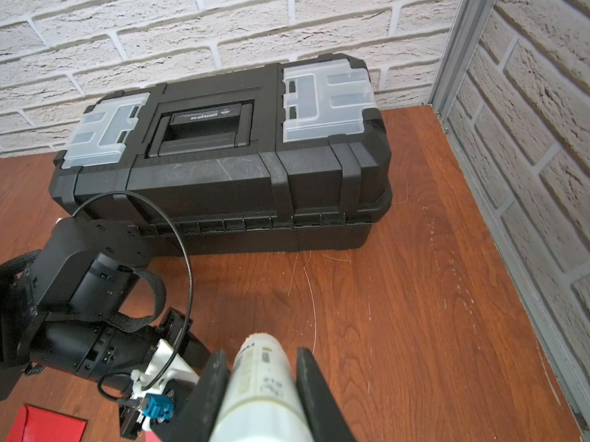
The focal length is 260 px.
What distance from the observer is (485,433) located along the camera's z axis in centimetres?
28.1

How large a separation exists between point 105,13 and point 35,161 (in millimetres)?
435

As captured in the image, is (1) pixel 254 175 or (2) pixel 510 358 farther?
(2) pixel 510 358

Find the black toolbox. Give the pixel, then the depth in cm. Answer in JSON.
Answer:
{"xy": [228, 181], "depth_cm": 25.7}

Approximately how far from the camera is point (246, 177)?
255mm

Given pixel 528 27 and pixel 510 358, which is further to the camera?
pixel 528 27

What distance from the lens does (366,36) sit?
456 millimetres

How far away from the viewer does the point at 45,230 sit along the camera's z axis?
0.466 metres

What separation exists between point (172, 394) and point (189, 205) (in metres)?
0.173

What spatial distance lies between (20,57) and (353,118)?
2.106 feet

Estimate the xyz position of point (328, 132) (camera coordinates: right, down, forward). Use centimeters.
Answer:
(3.0, -8.1, 25.6)

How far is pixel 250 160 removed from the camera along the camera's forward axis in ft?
0.835

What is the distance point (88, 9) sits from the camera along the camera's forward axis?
1.266ft

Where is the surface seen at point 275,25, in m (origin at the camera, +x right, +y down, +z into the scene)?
(-0.034, -0.302, 0.425)

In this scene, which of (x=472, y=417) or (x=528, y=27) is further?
(x=528, y=27)

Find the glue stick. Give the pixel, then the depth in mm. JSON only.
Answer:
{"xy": [259, 392], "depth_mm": 61}

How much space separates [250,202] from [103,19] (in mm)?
420

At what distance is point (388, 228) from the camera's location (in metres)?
0.398

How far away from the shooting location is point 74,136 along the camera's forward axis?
0.302 meters
